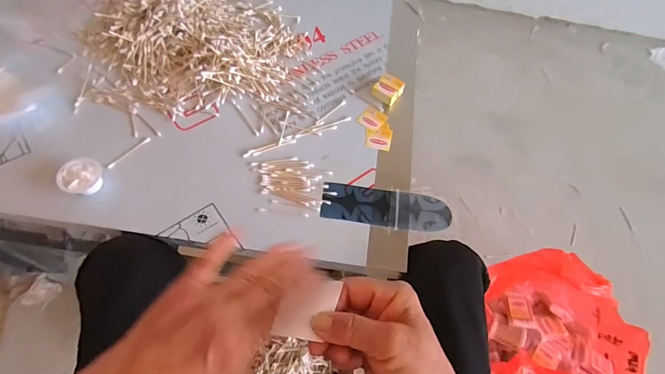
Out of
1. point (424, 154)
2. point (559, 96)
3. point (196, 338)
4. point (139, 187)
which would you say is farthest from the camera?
point (559, 96)

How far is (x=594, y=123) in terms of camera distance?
4.033ft

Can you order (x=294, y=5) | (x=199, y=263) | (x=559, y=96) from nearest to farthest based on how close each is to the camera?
(x=199, y=263)
(x=294, y=5)
(x=559, y=96)

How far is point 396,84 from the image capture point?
656 mm

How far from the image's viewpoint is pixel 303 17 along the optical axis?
2.461 feet

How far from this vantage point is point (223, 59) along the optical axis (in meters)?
0.63

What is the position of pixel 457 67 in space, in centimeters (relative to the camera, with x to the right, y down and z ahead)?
(45.8, -44.1, 137.9)

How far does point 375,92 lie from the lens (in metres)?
0.66

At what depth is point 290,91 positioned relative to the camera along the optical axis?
0.66m

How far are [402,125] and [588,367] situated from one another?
0.65 metres

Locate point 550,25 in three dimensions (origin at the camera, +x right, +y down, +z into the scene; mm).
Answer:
(871, -645, 1483)

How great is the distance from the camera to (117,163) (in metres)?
0.57

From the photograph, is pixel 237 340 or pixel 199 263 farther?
pixel 199 263

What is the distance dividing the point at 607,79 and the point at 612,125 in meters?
0.25

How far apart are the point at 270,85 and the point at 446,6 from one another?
109.3cm

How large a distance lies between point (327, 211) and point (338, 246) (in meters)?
0.06

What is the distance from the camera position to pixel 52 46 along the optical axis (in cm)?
65.2

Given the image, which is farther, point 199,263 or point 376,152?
point 376,152

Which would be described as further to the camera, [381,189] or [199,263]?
[381,189]

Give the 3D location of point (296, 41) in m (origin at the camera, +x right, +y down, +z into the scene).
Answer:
(-0.067, -0.270, 0.706)

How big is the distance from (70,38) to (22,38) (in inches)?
2.77

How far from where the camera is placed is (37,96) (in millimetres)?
603

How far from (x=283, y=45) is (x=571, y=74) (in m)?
1.18
